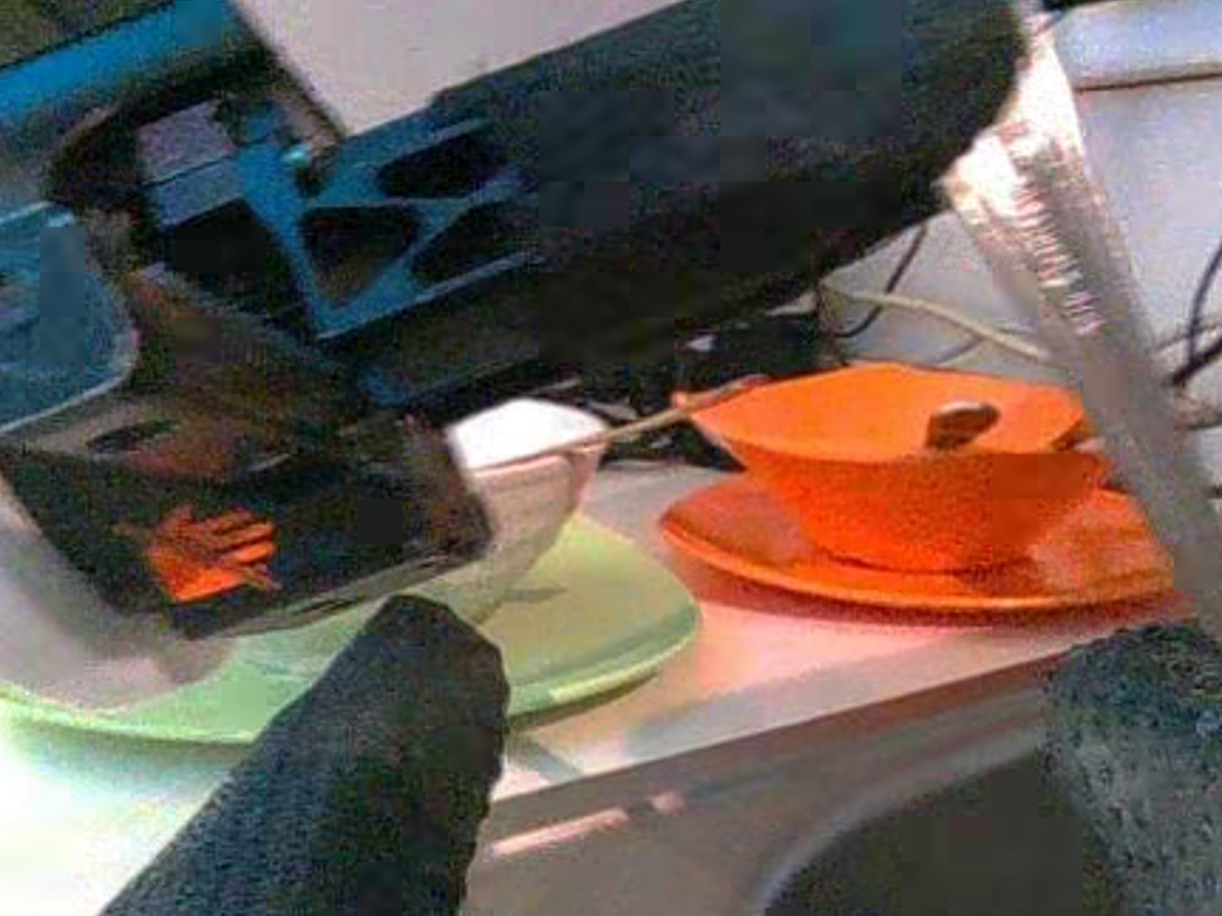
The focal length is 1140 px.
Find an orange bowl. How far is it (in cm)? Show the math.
Location: (849, 506)
Edge pixels: (720, 443), (1089, 492)
Apparent size = sqrt((1089 - 720)^2 + (492 - 443)^2) = 372 px
Real size: about 13.4 cm
Distance from the camera = focal length * real size / apparent size = 1140 * 13.4 / 372 = 41.1 cm
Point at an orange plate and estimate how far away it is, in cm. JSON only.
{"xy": [1095, 560], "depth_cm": 41.3}
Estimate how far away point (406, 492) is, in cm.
12.8
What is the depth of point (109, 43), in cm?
12.1
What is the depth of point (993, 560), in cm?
42.8
